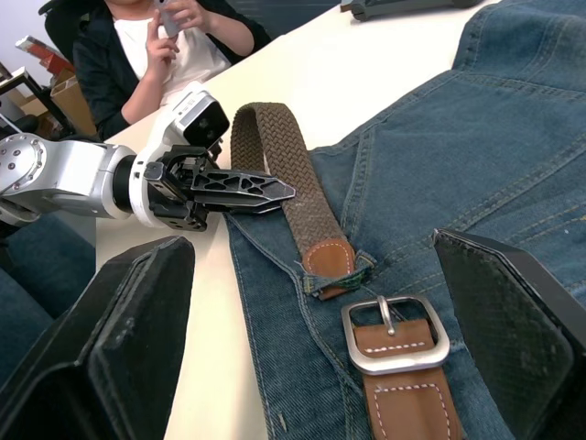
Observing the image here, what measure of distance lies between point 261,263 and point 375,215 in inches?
3.20

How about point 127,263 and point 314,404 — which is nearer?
point 127,263

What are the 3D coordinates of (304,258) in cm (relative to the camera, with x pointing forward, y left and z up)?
(21.9, -0.5, -2.6)

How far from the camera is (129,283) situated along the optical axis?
6.8 cm

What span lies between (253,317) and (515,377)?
0.16m

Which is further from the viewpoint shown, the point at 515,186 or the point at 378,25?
the point at 378,25

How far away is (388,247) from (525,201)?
7.9cm

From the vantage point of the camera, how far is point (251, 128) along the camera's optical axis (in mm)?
304

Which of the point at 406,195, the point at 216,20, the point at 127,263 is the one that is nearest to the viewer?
the point at 127,263

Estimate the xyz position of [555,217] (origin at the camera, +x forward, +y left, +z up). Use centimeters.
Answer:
(18.3, -13.1, -0.1)

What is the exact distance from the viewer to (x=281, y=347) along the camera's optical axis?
191mm

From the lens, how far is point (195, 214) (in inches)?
10.82

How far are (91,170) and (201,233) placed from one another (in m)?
0.10

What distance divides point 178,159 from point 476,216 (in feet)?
0.67

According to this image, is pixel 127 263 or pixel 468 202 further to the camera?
pixel 468 202

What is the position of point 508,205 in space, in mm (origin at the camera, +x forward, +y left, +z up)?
(205, -120, 5)

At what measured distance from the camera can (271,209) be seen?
0.26 meters

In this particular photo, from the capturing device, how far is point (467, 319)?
8.6 cm

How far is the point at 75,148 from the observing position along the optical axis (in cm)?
27.5

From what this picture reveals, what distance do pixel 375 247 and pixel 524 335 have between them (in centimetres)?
15.4

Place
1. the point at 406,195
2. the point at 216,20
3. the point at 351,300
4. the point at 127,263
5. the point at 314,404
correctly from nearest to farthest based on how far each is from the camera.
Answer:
the point at 127,263 → the point at 314,404 → the point at 351,300 → the point at 406,195 → the point at 216,20

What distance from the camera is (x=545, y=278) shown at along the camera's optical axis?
0.221 ft

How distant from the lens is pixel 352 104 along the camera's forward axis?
0.37m
